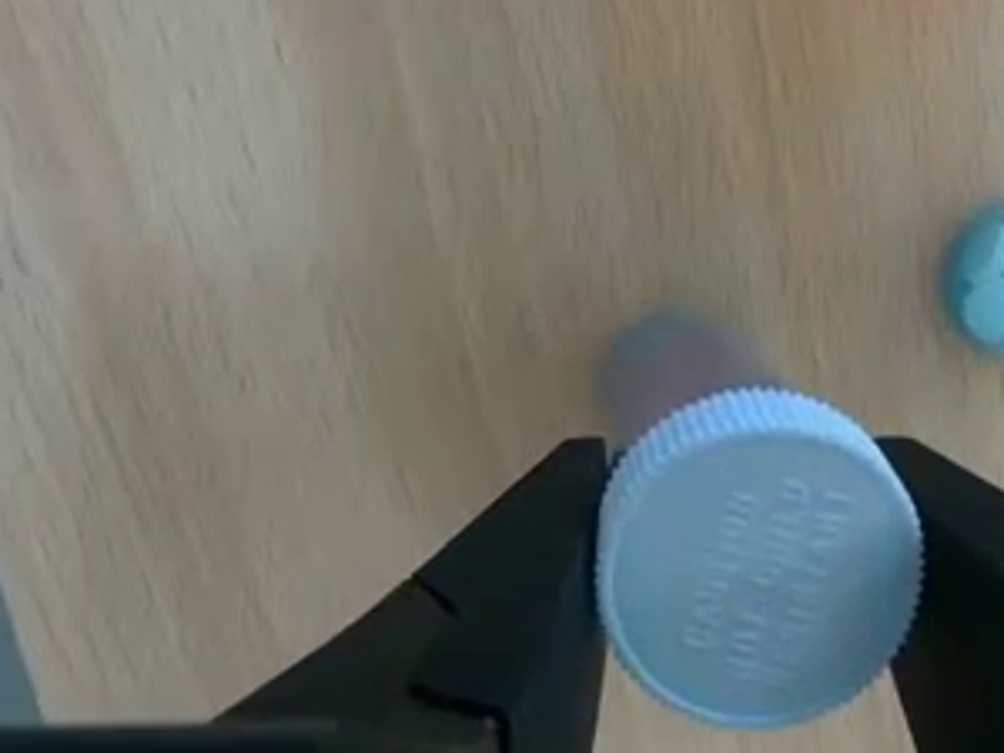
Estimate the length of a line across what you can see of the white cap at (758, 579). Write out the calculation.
True span ≈ 2.8 cm
Edge pixels: (758, 389), (758, 727)
Span in pixels = 727 - 389 = 338 px
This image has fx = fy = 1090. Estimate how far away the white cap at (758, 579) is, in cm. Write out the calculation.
Depth = focal length × true span / span in pixels = 1090 × 2.8 / 338 = 9.0 cm
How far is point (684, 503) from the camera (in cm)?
8.7
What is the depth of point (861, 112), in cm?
14.5
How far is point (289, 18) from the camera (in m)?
0.132
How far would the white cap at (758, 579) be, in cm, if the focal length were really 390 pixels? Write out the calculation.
Depth = focal length × true span / span in pixels = 390 × 2.8 / 338 = 3.2 cm
